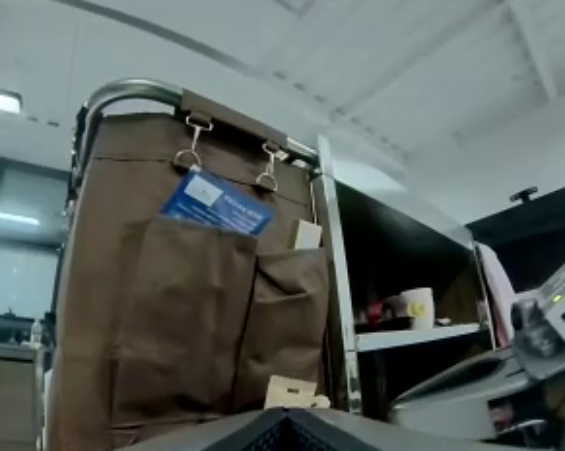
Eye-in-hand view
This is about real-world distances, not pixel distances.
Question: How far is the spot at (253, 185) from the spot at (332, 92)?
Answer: Around 277 centimetres, point to point.

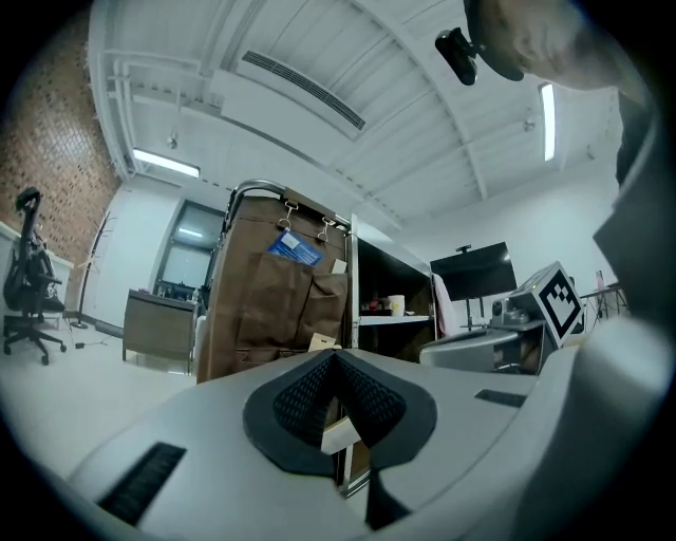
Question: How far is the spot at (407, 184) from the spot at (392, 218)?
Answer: Around 102 centimetres, point to point.

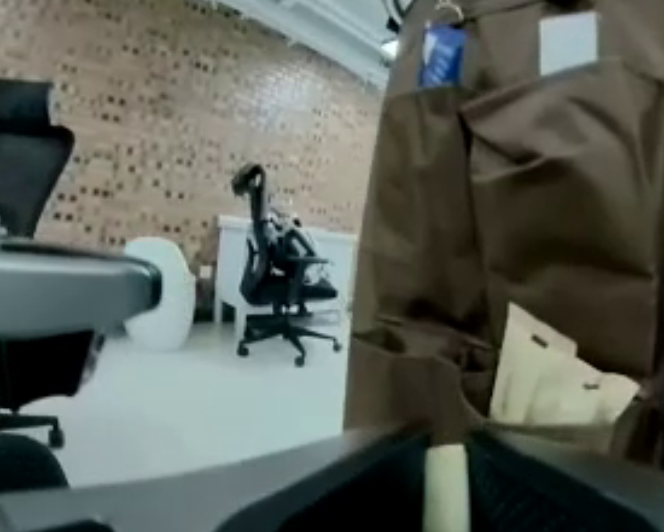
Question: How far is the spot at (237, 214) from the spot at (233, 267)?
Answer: Around 41 centimetres, point to point.

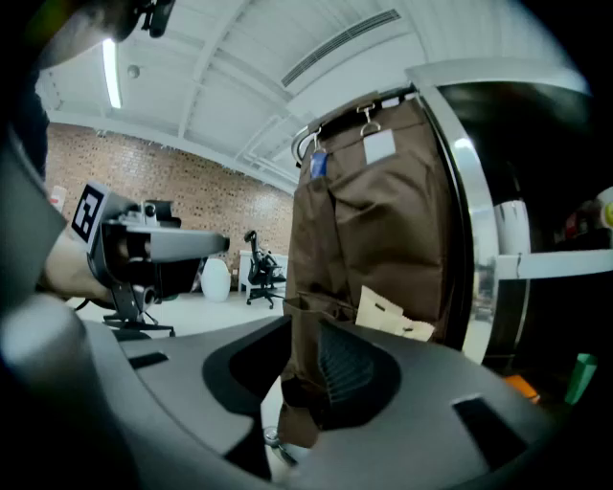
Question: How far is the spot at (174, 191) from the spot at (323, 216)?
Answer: Around 273 centimetres, point to point.

